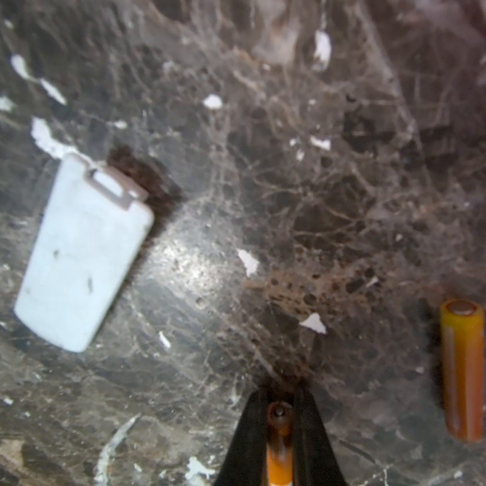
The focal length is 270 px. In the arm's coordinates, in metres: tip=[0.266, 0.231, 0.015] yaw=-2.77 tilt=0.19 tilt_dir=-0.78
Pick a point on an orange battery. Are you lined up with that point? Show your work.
Orange battery: pixel (462, 316)
Where the gripper would land: (274, 407)
Error right in the image ≈ 0.053 m
Error up in the image ≈ 0.039 m
Image right, in the arm's axes = (cos(yaw), sin(yaw)) = (cos(-2.77), sin(-2.77)) = (-0.932, -0.363)
Image up, in the arm's axes = (-sin(yaw), cos(yaw)) = (0.363, -0.932)
Move = error right × image right + error up × image up = 0.053 × (-0.932, -0.363) + 0.039 × (0.363, -0.932) = (-0.035, -0.056) m
Goal = tip + move = (0.266, 0.231) + (-0.035, -0.056) = (0.231, 0.175) m
Distance to move = √((-0.035)² + (-0.056)²) = 0.066 m
Lined up (within 0.02 m)? 0.066 ≥ 0.02, so no
